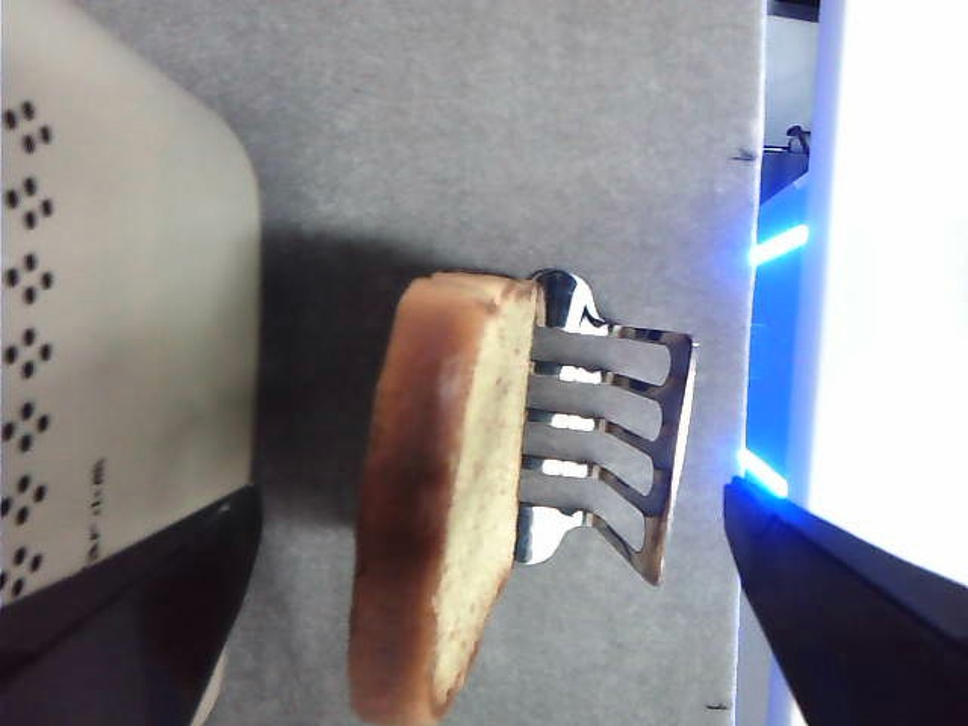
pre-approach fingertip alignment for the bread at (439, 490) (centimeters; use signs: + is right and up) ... (-1, 0)
